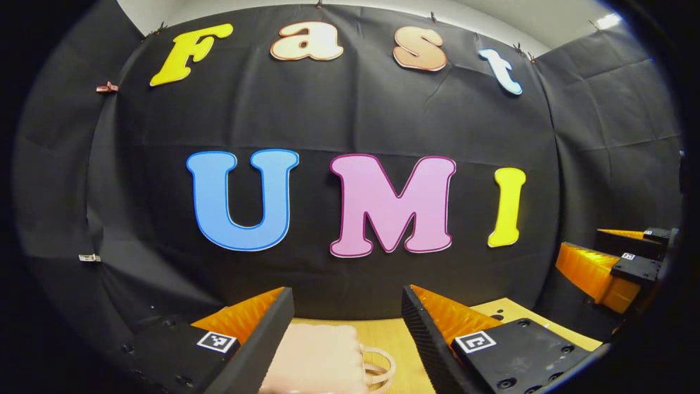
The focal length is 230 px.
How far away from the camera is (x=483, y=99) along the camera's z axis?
60.5 cm

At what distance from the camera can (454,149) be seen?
0.603 m

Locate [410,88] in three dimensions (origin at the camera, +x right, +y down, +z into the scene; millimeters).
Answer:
(185, -371, 597)

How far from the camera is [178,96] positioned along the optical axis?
1.733 feet

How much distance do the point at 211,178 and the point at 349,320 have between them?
2.214 ft

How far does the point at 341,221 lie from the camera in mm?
591

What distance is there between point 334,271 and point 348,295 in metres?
0.115

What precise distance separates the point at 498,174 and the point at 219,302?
1.094m

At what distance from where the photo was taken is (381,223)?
23.51 inches

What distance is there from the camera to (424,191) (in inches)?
23.53

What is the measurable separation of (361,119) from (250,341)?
0.610 metres

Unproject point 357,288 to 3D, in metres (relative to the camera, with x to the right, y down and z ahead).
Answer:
(0.023, 0.312, 0.635)

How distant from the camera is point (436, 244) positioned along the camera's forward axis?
2.005 feet

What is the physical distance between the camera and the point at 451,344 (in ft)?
0.213

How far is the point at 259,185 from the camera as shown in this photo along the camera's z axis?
566mm

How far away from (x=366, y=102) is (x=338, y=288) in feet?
2.044

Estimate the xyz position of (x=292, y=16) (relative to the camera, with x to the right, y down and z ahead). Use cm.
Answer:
(-21.2, -75.3, 56.2)

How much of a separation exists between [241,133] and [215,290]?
1.960 feet
